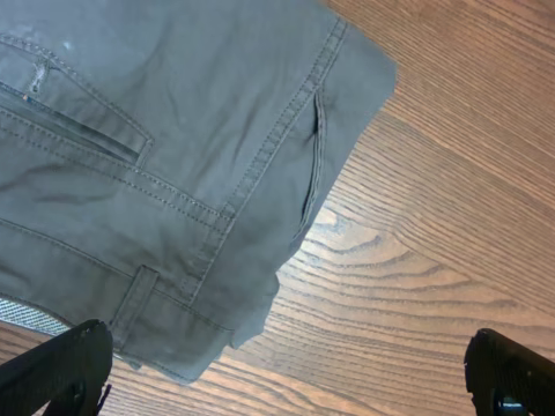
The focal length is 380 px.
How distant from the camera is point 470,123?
0.31 metres

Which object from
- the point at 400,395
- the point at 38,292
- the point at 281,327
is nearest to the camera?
the point at 38,292

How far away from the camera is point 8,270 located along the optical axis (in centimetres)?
20.5

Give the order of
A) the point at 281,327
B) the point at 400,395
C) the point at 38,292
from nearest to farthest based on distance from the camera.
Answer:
the point at 38,292
the point at 281,327
the point at 400,395

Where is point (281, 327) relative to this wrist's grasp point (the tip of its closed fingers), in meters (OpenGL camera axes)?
(0.000, -0.051, -0.173)

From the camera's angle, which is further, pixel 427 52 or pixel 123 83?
pixel 427 52

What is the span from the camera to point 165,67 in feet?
0.71

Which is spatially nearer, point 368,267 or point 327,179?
point 327,179

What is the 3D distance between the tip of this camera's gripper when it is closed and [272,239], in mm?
132

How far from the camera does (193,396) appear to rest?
25.3cm

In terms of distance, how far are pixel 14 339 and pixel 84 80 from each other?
0.16 metres

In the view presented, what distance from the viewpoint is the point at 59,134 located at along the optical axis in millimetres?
208

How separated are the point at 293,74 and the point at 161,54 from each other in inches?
3.02

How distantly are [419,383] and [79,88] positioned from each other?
0.32 metres

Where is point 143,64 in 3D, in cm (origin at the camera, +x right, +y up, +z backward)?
(-7.5, 8.1, -21.4)

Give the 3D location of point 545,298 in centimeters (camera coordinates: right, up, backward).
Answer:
(24.2, -8.2, -32.7)

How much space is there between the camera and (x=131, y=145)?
21.4 centimetres

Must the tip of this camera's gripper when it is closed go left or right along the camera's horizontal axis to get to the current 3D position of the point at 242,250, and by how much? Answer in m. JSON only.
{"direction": "left", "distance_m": 0.023}

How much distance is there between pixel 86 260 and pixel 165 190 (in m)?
0.06

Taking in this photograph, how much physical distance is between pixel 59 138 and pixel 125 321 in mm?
107

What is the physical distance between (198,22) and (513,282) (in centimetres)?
32.2

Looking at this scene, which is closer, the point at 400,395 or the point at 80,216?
the point at 80,216

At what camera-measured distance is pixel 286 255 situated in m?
0.23

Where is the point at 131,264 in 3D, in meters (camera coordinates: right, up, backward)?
(-0.081, -0.031, -0.212)

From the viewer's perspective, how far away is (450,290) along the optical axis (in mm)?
302

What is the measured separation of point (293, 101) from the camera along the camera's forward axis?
228mm

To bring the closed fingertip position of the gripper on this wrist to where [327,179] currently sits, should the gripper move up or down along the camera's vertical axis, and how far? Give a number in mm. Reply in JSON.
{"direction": "up", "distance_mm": 52}
